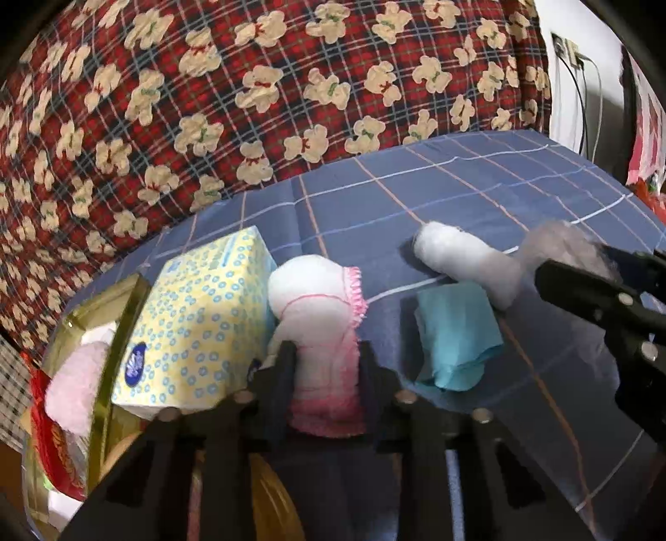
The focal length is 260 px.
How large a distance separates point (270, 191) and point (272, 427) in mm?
335

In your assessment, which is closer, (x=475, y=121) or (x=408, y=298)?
(x=408, y=298)

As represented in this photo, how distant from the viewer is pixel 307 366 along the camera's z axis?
9.9cm

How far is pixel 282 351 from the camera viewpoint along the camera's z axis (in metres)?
0.103

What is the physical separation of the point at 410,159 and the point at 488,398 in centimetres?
32.5

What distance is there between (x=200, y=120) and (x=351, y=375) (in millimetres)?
367

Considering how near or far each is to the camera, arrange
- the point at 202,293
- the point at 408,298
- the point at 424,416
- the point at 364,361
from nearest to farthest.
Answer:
the point at 424,416 → the point at 364,361 → the point at 202,293 → the point at 408,298

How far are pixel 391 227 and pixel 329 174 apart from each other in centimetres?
16.5

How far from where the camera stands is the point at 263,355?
13.7cm

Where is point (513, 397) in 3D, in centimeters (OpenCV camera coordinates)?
(9.8, 5.9, 9.7)

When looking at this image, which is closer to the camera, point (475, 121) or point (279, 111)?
point (279, 111)

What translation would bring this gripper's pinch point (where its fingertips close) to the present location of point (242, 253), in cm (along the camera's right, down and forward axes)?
(-5.2, -5.4, 2.1)

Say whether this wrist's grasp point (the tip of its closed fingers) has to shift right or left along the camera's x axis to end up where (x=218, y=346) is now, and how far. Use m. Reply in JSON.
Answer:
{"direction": "left", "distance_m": 0.048}

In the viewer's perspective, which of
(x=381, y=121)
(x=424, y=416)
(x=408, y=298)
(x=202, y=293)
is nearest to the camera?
(x=424, y=416)

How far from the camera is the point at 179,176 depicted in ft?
1.041

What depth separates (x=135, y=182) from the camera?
0.957ft

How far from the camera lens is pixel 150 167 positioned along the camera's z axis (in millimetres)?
286

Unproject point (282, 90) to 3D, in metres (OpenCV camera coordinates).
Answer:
(-0.061, -0.271, 0.275)

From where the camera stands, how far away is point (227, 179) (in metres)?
0.354

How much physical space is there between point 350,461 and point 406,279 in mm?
122

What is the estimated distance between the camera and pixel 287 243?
243 millimetres

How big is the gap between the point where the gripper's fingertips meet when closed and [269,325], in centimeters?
4.7

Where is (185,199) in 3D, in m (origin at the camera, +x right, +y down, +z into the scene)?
(-0.227, -0.137, 0.349)

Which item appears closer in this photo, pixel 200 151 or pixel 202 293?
pixel 202 293

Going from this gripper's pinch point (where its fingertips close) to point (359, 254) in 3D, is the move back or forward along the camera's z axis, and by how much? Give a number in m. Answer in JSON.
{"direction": "forward", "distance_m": 0.073}

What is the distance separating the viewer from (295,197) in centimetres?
31.1

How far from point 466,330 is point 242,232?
15.2cm
